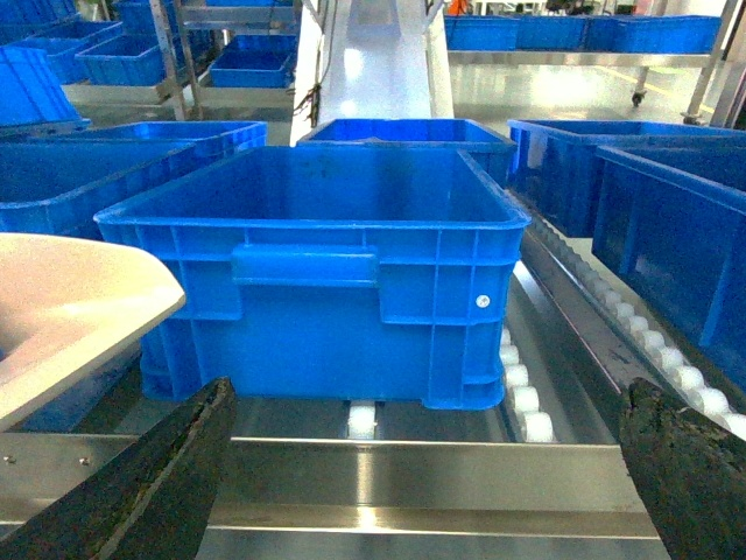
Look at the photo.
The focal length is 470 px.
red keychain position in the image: no red keychain in this image
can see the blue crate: yes
